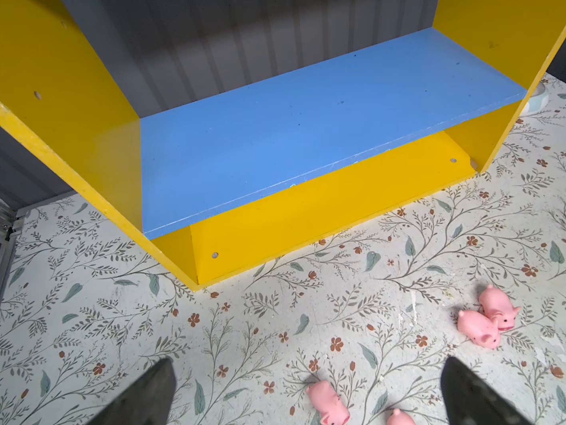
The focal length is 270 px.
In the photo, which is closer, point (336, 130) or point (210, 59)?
point (336, 130)

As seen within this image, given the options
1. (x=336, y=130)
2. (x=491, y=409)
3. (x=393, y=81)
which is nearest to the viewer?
(x=491, y=409)

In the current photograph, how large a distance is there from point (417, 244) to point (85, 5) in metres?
0.58

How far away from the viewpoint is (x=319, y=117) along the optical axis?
13.86 inches

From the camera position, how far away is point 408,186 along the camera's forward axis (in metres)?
0.43

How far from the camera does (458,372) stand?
7.8 centimetres

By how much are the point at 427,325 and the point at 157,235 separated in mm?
334

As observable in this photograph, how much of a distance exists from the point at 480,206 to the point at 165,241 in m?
0.46

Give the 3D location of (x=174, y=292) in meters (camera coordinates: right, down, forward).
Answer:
(-0.158, 0.110, 0.411)

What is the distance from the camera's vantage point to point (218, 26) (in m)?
0.48

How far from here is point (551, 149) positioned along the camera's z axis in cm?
43.2

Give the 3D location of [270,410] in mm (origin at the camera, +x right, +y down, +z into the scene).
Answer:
(-13, 212, 305)

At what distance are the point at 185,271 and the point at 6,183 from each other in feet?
1.50

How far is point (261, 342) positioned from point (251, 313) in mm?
40

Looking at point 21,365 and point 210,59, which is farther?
point 210,59

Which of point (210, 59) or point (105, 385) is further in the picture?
point (210, 59)

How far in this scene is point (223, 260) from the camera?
1.352 ft

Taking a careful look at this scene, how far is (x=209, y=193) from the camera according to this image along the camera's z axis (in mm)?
309

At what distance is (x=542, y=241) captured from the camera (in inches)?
13.76

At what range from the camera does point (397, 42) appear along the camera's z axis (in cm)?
42.5

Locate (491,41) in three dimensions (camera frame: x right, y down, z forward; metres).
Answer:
(0.285, -0.218, 0.347)

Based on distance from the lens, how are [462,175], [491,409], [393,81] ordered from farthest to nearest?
[462,175] → [393,81] → [491,409]

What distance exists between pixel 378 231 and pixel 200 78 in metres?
0.42
